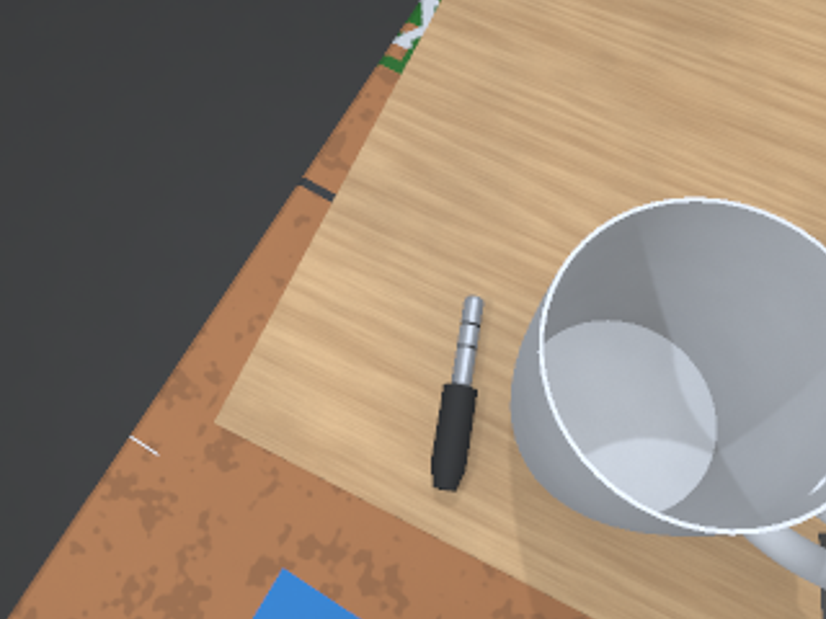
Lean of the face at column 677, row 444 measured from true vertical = 90 degrees
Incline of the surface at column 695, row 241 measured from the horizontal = 89 degrees
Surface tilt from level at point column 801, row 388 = 88 degrees
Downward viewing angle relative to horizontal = 75 degrees
